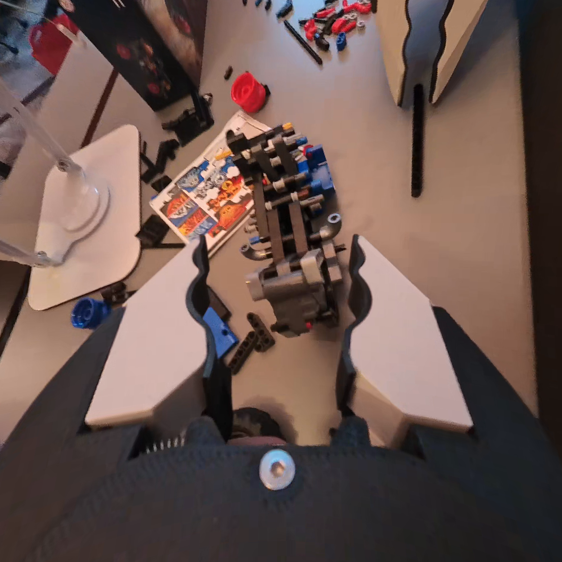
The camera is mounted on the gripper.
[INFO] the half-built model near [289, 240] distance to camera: 18.9 cm
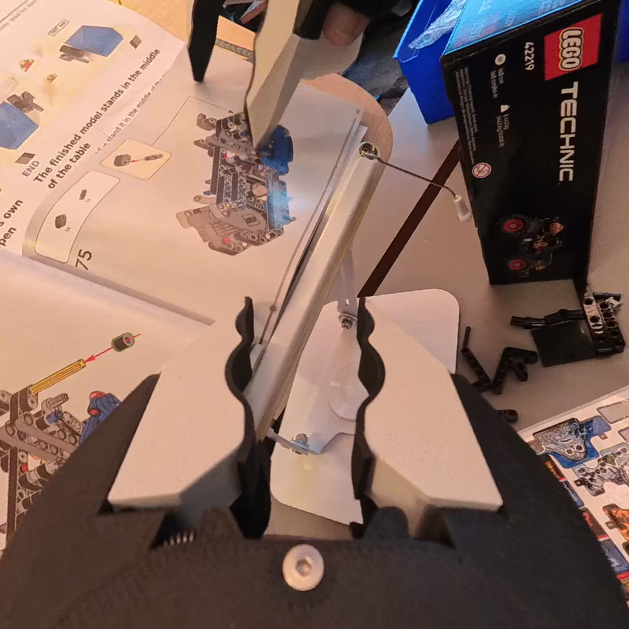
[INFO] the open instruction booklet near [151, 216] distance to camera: 16.6 cm
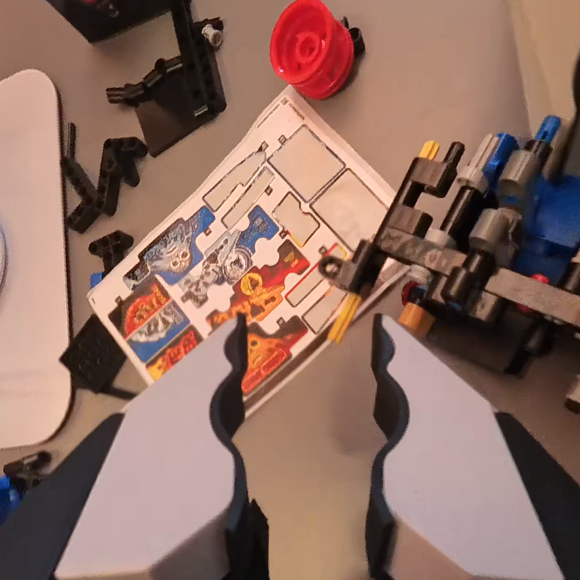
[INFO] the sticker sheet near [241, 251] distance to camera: 21.5 cm
